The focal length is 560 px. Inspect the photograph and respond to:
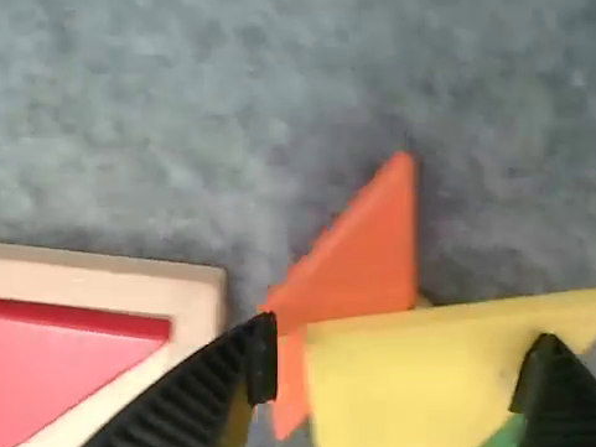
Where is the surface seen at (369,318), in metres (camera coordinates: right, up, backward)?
(0.016, -0.021, -0.125)

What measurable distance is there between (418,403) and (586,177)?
0.06 meters

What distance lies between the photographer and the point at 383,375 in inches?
4.88

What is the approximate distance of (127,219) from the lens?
0.437 ft

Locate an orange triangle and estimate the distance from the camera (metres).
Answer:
(364, 251), 0.124 metres

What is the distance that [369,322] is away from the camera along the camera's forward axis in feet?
0.41

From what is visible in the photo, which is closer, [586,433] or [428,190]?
[586,433]

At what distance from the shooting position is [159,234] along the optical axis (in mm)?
134

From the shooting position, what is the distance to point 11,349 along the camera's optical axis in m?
0.13

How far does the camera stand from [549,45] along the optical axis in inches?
4.67

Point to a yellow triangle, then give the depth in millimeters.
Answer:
[431,406], 126 millimeters

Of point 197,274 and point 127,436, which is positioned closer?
point 127,436

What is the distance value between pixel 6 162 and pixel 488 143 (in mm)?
109

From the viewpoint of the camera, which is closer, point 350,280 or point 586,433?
point 586,433

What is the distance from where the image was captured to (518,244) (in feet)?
0.43

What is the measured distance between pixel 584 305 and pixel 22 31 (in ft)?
0.44

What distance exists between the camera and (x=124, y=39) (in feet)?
0.40

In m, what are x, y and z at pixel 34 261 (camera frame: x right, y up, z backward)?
(-0.060, -0.009, -0.128)

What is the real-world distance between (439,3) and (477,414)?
9.0 cm
